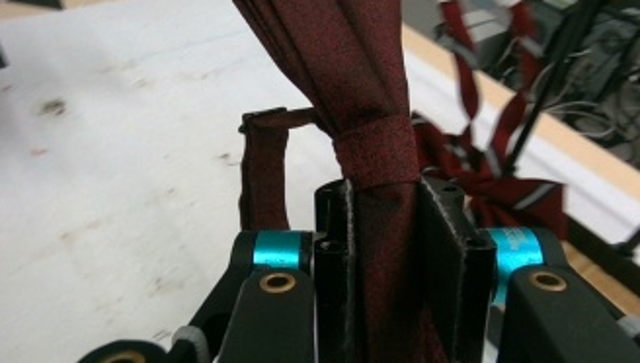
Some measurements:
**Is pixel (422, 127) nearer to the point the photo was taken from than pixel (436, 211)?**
no

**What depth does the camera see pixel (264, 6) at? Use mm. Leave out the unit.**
93

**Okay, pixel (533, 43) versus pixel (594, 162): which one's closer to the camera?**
pixel (533, 43)

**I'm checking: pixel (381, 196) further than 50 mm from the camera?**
yes

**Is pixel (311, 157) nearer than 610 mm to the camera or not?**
yes

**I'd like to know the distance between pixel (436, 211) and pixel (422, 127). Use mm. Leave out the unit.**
207

